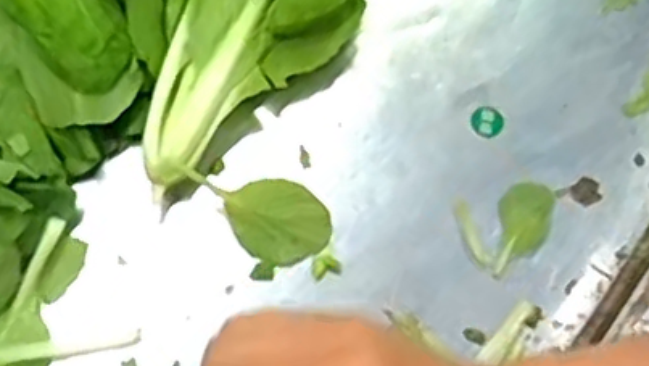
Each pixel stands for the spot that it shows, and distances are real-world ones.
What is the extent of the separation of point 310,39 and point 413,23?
0.070 meters

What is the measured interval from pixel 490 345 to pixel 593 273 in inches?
2.47

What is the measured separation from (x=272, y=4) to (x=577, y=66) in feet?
0.557

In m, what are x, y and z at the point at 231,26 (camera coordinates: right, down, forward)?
(-0.046, -0.077, 0.454)

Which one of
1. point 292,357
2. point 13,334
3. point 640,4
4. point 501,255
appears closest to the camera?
point 292,357

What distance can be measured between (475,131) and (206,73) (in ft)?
0.468

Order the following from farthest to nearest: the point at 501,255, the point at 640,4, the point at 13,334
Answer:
the point at 640,4, the point at 501,255, the point at 13,334

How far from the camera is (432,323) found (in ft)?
1.483

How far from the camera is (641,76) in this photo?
503 millimetres

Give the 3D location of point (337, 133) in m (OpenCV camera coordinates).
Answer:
(0.006, -0.026, 0.479)

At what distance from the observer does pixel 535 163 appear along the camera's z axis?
1.584 ft

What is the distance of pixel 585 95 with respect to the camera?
19.67 inches

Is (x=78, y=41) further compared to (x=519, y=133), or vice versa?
(x=519, y=133)

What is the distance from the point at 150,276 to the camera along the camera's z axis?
44.9 cm

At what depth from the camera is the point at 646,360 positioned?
1.132 ft

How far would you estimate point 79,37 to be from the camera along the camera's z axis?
424mm

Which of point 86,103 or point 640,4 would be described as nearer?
point 86,103

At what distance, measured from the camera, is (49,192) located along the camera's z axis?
438mm

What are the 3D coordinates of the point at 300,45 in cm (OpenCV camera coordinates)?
(-1.2, -6.8, 46.2)

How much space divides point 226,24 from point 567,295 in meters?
0.211

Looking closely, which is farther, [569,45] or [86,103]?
[569,45]

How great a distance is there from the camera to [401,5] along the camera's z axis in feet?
1.657

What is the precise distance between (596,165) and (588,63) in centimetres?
5.9
